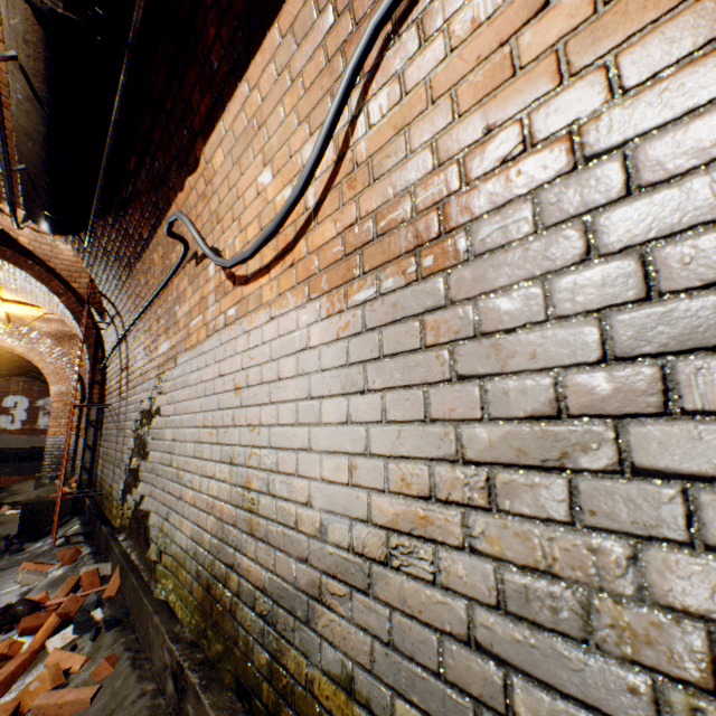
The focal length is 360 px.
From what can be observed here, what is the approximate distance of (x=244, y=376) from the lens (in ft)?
5.81

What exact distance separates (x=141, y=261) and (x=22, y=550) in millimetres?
4543

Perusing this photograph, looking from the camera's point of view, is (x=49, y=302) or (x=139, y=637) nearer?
(x=139, y=637)

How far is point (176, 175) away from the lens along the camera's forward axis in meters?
2.52

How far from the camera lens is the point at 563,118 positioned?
701mm

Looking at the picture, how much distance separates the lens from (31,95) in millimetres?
1946

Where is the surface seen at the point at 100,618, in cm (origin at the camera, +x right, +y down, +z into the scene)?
(-190, 192, 264)

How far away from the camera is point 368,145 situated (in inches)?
45.3

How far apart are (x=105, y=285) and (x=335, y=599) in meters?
5.43

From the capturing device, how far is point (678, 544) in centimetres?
52

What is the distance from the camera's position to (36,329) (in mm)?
10250

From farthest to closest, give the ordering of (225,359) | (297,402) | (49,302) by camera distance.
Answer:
(49,302)
(225,359)
(297,402)

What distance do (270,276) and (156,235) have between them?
213cm

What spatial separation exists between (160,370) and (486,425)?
3063 mm

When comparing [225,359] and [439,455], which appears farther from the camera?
[225,359]

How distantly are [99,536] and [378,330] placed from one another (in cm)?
505

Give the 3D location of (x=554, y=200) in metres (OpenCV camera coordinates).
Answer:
(0.39, -0.31, 0.70)

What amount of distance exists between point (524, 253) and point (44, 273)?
8019 mm

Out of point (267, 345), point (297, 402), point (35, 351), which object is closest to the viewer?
point (297, 402)

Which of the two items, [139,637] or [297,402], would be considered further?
[139,637]

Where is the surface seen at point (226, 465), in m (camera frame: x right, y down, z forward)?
(-0.67, 0.55, 1.84)

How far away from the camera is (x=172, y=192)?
265 centimetres

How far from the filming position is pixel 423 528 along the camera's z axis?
0.87 meters
